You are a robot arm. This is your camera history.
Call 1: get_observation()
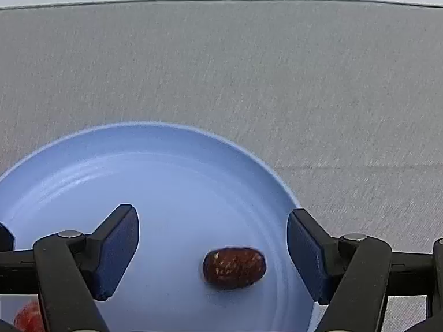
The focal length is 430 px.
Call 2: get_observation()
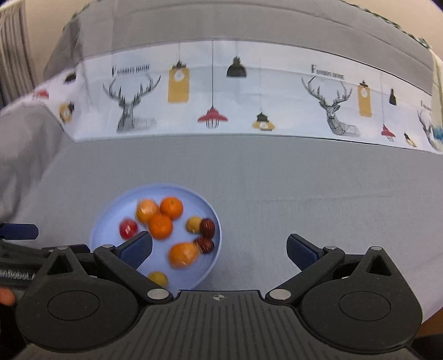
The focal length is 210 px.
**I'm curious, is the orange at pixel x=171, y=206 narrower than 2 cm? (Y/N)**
N.

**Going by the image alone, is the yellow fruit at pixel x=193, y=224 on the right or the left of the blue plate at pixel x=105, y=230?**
Right.

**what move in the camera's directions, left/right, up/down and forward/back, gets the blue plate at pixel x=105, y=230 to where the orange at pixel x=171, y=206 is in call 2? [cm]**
11.3 cm right, then 4.1 cm up, then 1.3 cm forward.

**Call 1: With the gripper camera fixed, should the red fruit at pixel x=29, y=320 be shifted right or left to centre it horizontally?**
Right.

